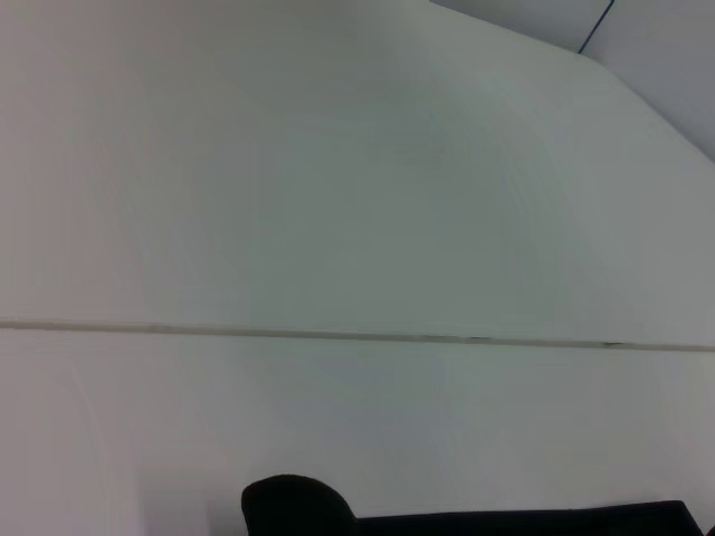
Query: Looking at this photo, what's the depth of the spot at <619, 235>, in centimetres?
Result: 56.7cm
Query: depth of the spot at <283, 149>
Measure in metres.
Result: 0.442m
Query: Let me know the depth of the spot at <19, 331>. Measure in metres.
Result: 0.260m
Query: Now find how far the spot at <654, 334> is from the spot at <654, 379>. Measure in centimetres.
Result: 5.1cm
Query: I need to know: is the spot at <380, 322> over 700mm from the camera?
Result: no
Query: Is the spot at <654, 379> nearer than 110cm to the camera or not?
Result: yes
